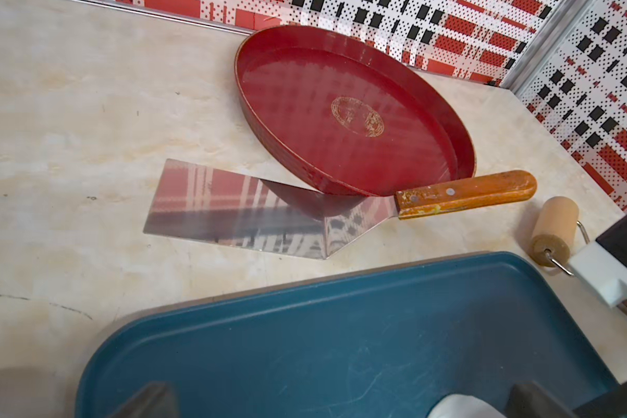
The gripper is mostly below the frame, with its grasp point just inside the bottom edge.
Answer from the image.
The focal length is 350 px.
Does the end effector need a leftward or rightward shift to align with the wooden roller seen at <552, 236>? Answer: right
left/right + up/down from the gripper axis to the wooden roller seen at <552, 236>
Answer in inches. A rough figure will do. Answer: right by 9 in; down by 4 in
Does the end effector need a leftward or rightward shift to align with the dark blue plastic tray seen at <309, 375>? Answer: left
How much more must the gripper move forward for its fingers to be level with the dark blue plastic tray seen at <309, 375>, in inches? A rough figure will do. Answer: ~3 in
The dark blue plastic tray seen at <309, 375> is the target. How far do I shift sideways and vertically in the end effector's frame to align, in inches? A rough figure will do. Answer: left by 1 in; down by 4 in
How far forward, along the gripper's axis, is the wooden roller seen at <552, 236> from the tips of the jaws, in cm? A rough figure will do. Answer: ~25 cm
